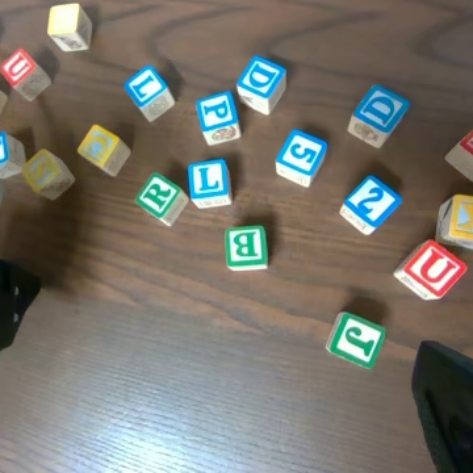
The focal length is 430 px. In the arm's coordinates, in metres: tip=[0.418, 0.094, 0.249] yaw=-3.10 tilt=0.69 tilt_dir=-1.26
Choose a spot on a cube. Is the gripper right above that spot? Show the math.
Cube: at (372, 202)
Spot straight below the gripper: (254, 352)
Offset right in the image ~ 0.090 m
Offset up in the image ~ 0.105 m
Image right, in the arm's axes = (cos(yaw), sin(yaw)) = (cos(-3.10), sin(-3.10)) = (-0.999, -0.042)
Image up, in the arm's axes = (-sin(yaw), cos(yaw)) = (0.042, -0.999)
Move = offset right * image right + offset up * image up = 0.090 * (-0.999, -0.042) + 0.105 * (0.042, -0.999) = (-0.085, -0.109) m
New position = tip + move = (0.418, 0.094) + (-0.085, -0.109) = (0.333, -0.015) m
Distance to move = sqrt((-0.085)**2 + (-0.109)**2) = 0.138 m
Lined up (within 0.02 m)? 0.138 >= 0.02, so no
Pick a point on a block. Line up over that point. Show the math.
Block: at (380, 111)
Spot straight below the gripper: (254, 352)
Offset right in the image ~ 0.102 m
Offset up in the image ~ 0.176 m
Image right, in the arm's axes = (cos(yaw), sin(yaw)) = (cos(-3.10), sin(-3.10)) = (-0.999, -0.042)
Image up, in the arm's axes = (-sin(yaw), cos(yaw)) = (0.042, -0.999)
Move = offset right * image right + offset up * image up = 0.102 * (-0.999, -0.042) + 0.176 * (0.042, -0.999) = (-0.095, -0.180) m
New position = tip + move = (0.418, 0.094) + (-0.095, -0.180) = (0.323, -0.086) m
Distance to move = sqrt((-0.095)**2 + (-0.180)**2) = 0.204 m
Already lined up (within 0.02 m)? 0.204 >= 0.02, so no
